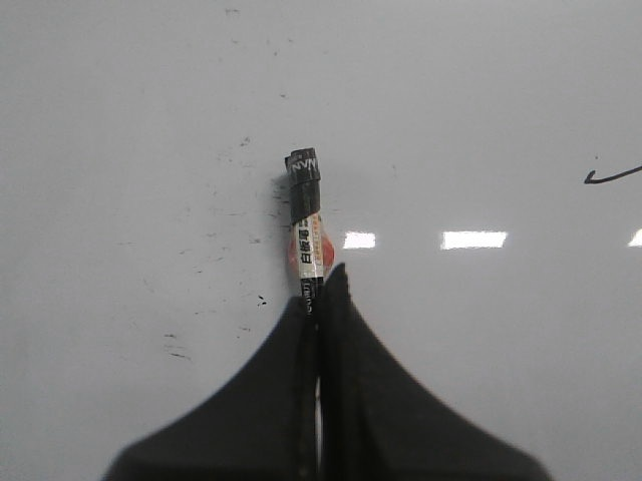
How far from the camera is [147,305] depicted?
0.32 m

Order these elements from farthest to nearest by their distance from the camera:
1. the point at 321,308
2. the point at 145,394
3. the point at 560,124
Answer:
the point at 560,124 > the point at 145,394 > the point at 321,308

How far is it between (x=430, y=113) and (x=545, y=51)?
9.2cm

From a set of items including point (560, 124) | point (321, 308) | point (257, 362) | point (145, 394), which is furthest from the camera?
point (560, 124)

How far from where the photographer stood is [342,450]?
0.07 m

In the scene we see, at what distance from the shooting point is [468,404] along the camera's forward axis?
0.32 meters

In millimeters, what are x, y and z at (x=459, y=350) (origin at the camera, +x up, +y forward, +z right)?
(-86, 323, 90)

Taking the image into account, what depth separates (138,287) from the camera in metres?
0.32

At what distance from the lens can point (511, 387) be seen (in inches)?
12.63

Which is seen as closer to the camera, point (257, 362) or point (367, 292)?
point (257, 362)

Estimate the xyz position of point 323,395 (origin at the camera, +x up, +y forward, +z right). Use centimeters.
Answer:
(-3.9, 10.7, 0.0)

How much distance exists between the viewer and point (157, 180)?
1.074ft

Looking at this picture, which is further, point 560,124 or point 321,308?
point 560,124

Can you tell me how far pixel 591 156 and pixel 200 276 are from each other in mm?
275

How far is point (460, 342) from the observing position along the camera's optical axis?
32.3 centimetres

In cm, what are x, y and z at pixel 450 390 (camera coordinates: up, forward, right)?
(-11.2, 32.1, 8.4)

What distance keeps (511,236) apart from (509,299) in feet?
0.14

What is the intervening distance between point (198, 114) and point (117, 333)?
5.98 inches

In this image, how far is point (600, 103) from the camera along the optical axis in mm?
341

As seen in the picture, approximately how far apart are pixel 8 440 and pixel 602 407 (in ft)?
1.25

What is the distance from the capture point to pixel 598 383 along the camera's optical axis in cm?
32.0

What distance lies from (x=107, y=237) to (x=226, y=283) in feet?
0.27
